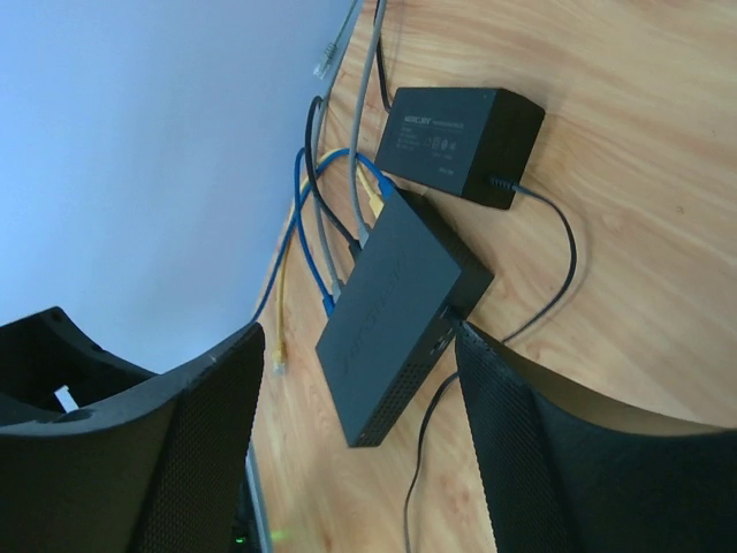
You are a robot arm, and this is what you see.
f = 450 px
<question>camera-to-switch at <397, 311> minus camera-to-smaller black adapter brick at <461, 138> (cm)?</question>
<answer>4.6</answer>
<question>Is it the surface at <141, 516> or the surface at <395, 180> that's farther from the camera?</question>
<answer>surface at <395, 180></answer>
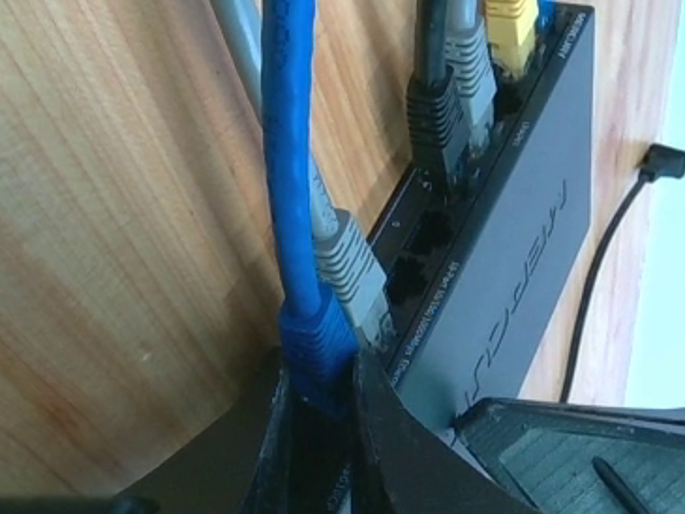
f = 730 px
<question>camera-to-switch at <522, 261> minus camera-to-grey plug at <353, 271> (cm)?</question>
<answer>6.6</answer>
<question>Is it the surface at <248, 488> or the blue plug at <316, 342> that's farther from the camera?</question>
<answer>blue plug at <316, 342></answer>
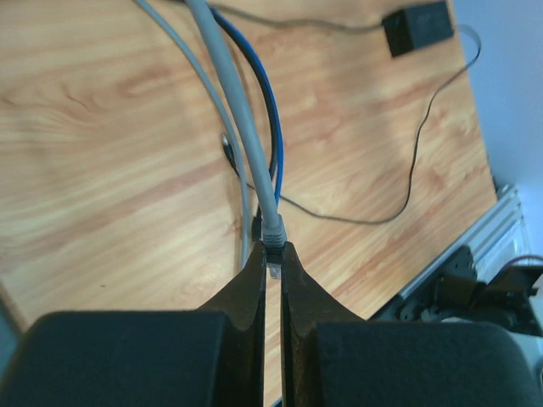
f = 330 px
<question>camera-to-surface at <530, 250> minus camera-to-surface at <263, 186> (cm)?</question>
<answer>58.1</answer>
<question>Is it the surface at <137, 17> or the surface at <300, 20> that's farther from the camera?</question>
<answer>surface at <300, 20></answer>
